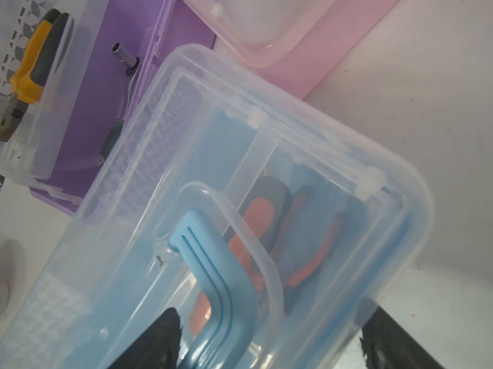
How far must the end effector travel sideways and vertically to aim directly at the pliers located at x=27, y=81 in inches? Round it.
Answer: Left by 10 in; up by 3 in.
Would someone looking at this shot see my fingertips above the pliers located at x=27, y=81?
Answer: No.
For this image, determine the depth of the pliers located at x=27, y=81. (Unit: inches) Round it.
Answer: Roughly 10 in.
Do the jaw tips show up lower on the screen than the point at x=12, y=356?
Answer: No.
